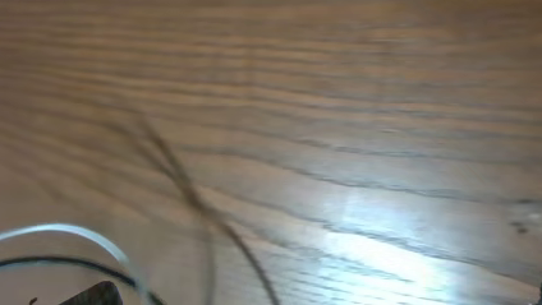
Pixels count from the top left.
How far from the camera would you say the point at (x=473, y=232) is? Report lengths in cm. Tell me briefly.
The camera is 17.4 cm from the point at (x=473, y=232).

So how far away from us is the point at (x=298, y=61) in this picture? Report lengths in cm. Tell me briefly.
I'd say 19.7 cm.

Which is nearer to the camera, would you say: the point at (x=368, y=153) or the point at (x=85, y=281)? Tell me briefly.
Going with the point at (x=368, y=153).

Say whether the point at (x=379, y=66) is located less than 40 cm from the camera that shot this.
Yep.

